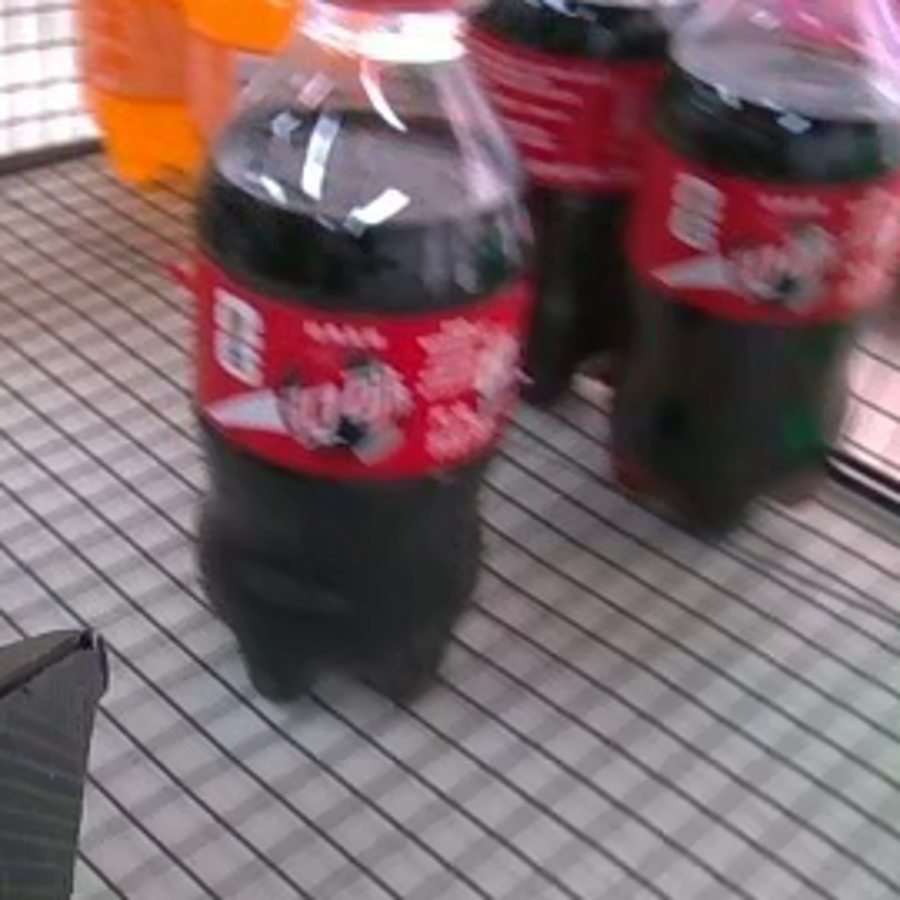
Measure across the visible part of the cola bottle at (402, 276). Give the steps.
Actual span ≈ 6.0 cm
Endpoints: (198, 276), (528, 276)
Span in pixels = 528 - 198 = 330 px
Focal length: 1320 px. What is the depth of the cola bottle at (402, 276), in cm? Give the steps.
Distance from the camera = focal length · actual span / span in pixels = 1320 · 6.0 / 330 = 24.0 cm
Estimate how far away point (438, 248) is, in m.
0.228
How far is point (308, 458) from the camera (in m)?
0.243
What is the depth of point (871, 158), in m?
0.280
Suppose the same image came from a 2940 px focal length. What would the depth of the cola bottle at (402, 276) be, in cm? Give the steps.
Distance from the camera = focal length · actual span / span in pixels = 2940 · 6.0 / 330 = 53.5 cm
